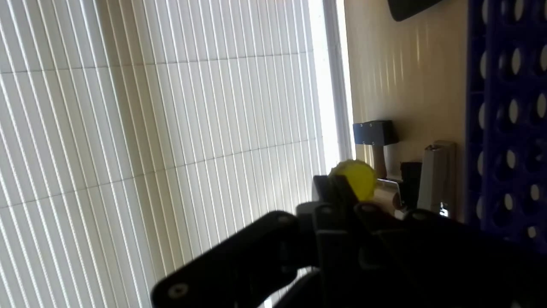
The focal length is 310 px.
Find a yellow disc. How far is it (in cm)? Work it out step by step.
Location: (360, 173)
Edge pixels: (340, 162), (373, 191)
Size in the image = √((373 - 340)² + (191 - 162)²) = 44 px
Real size ≈ 2.4 cm
Distance from the camera = focal length · real size / size in the image = 310 · 2.4 / 44 = 16.9 cm
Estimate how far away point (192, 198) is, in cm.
67.9
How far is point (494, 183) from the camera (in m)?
0.218
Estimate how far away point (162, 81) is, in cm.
62.5
